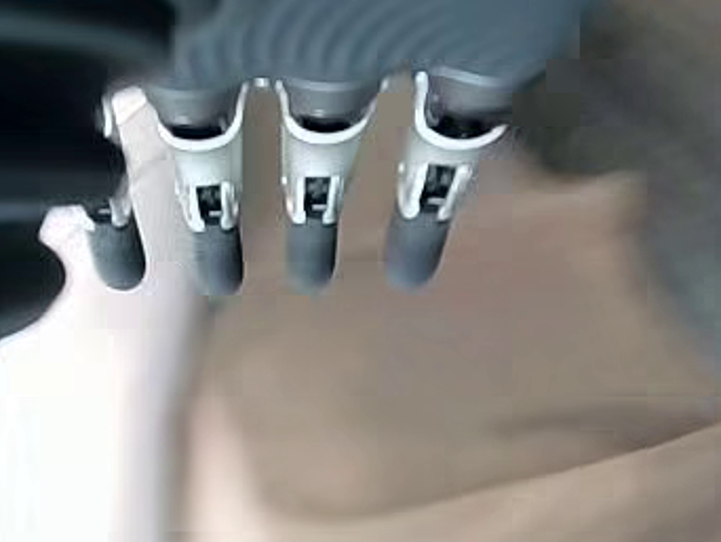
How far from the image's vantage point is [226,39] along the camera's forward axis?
0.259ft

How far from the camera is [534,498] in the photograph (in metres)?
0.341

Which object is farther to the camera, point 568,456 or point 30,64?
point 568,456

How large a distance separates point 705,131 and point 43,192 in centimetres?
79.2

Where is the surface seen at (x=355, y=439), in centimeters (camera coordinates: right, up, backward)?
(-0.1, -8.8, -34.9)

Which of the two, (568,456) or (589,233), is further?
(589,233)

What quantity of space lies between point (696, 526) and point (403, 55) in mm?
352

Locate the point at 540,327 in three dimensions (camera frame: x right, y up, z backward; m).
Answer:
(0.110, -0.038, -0.456)

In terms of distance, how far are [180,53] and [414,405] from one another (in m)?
0.321

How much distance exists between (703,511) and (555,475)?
78 millimetres

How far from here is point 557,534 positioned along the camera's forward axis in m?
0.336

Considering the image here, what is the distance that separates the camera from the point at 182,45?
0.248 ft

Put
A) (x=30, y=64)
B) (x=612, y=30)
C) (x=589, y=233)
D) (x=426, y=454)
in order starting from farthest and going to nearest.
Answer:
(x=612, y=30)
(x=589, y=233)
(x=426, y=454)
(x=30, y=64)

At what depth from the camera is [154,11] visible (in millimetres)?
65

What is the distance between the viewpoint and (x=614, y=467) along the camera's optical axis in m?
0.360

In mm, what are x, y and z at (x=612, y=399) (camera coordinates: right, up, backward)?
(146, -79, -430)

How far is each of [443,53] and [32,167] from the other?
54mm

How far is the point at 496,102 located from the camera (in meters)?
0.116

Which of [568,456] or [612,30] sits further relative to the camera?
[612,30]

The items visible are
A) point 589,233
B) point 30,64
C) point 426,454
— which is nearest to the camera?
point 30,64

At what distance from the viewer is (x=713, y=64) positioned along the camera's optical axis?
2.509 ft

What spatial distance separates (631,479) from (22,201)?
0.360 m

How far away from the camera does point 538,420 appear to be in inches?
15.73
